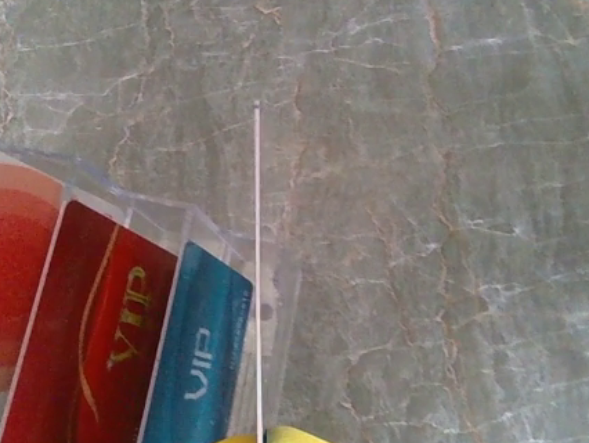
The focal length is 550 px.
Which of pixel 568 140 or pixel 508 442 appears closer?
pixel 508 442

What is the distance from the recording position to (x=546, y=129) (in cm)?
21.3

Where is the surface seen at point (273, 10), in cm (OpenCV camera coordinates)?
(-0.9, -8.7, 23.1)

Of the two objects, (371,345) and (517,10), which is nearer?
(371,345)

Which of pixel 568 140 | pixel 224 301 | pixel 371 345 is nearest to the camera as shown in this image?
pixel 224 301

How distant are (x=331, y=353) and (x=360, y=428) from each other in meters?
0.027

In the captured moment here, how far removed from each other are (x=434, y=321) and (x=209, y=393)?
82 millimetres

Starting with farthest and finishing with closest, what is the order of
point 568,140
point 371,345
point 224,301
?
point 568,140, point 371,345, point 224,301

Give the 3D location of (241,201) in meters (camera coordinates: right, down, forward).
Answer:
(-0.020, -0.007, 0.205)

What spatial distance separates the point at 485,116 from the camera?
21.5 cm

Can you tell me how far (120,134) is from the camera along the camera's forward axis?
0.703 feet

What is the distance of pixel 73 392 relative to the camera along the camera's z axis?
0.421 ft

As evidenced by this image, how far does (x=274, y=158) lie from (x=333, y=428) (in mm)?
101

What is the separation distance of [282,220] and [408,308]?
55 mm

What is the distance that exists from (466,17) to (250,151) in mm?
104

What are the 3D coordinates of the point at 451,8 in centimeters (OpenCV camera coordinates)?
(6.3, -8.6, 23.0)

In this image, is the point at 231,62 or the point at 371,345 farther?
the point at 231,62

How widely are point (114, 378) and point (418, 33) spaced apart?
0.175 metres

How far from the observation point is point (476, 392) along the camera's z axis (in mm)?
183

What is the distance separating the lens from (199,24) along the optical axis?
9.04 inches

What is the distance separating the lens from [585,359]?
0.611 feet

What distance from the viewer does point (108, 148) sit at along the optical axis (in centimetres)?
21.3

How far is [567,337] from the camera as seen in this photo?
189mm
